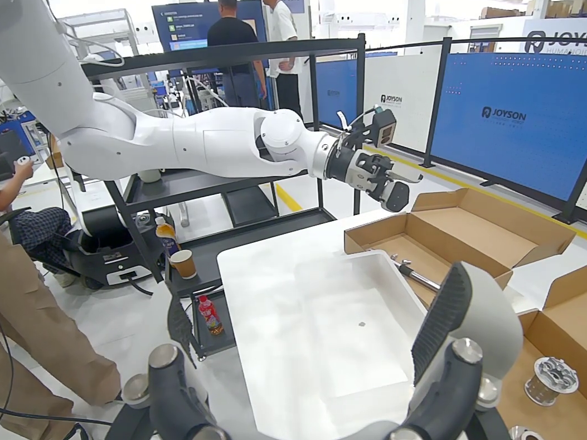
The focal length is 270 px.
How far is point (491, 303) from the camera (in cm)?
8.0
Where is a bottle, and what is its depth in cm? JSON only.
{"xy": [207, 309], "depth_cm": 117.3}
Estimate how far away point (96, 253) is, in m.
1.50
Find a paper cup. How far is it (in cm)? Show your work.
Pixel: (183, 260)
Edges: (179, 250), (186, 279)
Span in the image = sqrt((186 - 179)**2 + (279 - 250)**2) = 30 px
True span ~ 11.9 cm
Distance = focal length * true span / span in the image = 270 * 11.9 / 30 = 107.1 cm
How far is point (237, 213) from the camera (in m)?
2.11
